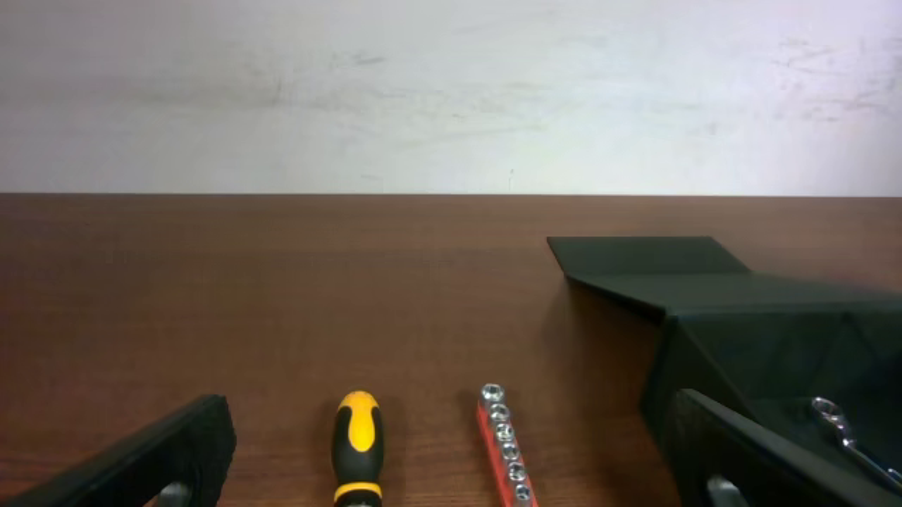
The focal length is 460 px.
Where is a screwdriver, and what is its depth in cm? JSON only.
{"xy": [358, 441], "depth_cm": 25.0}
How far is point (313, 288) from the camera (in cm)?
42.3
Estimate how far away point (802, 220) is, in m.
0.61
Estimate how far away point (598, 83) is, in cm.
56.8
